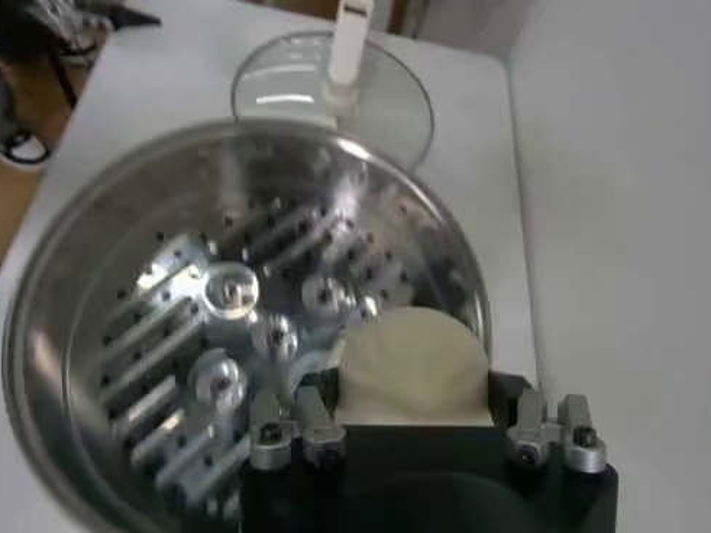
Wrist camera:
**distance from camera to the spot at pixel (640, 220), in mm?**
It's 411 millimetres away.

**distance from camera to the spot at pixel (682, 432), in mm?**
It's 334 millimetres away.

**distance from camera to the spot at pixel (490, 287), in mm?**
It's 595 millimetres away.

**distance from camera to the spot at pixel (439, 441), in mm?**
It's 155 millimetres away.

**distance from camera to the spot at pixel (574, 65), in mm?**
It's 569 millimetres away.

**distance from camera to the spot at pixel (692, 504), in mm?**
It's 316 millimetres away.

